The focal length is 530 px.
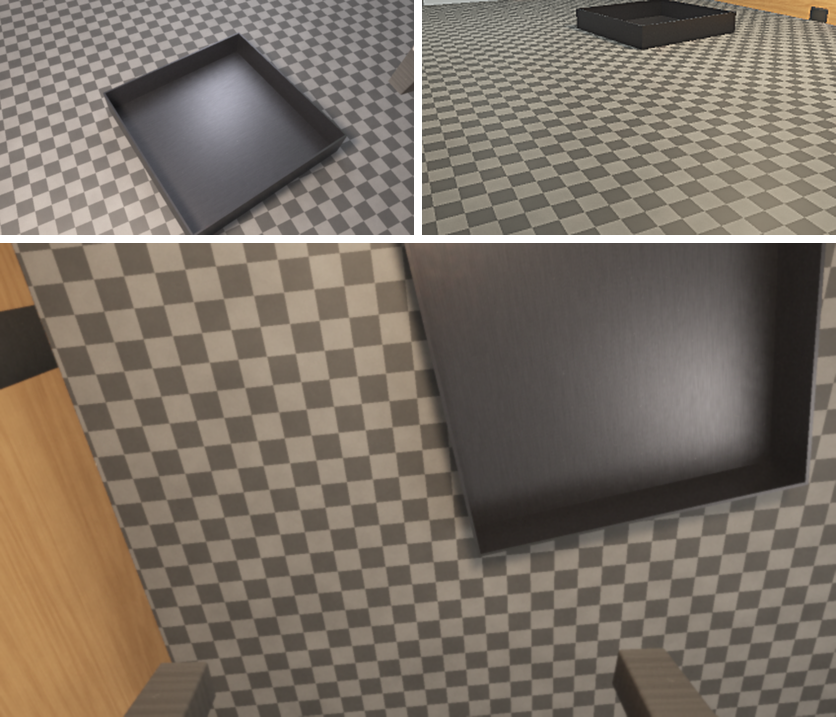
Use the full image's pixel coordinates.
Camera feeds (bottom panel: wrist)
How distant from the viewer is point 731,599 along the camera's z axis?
0.53 metres

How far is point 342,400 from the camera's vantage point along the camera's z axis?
434mm

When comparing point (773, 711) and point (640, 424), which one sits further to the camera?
point (773, 711)

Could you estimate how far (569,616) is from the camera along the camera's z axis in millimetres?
532

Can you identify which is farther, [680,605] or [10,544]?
[680,605]

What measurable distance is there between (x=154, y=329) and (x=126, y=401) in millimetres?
66

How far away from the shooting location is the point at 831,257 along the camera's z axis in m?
0.40

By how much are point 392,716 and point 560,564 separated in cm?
25.5

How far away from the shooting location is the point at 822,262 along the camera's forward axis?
353mm

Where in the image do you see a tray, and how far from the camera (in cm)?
(619, 377), 42.8 cm

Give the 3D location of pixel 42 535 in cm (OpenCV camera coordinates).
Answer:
(-34.9, 5.1, 49.4)

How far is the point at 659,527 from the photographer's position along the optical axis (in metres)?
0.49

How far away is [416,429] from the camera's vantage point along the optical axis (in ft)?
1.46

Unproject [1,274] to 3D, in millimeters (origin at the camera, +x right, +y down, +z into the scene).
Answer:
(-372, -184, 475)

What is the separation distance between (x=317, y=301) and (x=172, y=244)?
0.353 feet

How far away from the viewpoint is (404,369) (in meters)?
0.42

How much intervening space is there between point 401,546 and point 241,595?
163mm

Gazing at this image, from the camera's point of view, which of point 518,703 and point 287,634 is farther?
point 518,703
